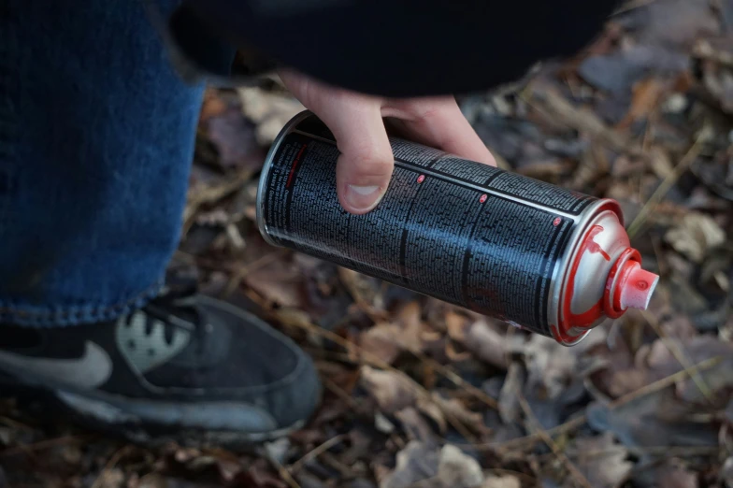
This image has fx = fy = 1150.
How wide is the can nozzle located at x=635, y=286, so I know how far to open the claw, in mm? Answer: 20mm.
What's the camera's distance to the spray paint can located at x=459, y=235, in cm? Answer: 51.9cm.
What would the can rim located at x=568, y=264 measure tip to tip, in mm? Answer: 65mm.
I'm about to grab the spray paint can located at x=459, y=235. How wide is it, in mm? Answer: 64mm.
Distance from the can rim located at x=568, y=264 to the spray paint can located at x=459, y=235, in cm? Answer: 5.1cm.
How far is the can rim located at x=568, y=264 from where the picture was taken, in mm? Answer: 505mm.
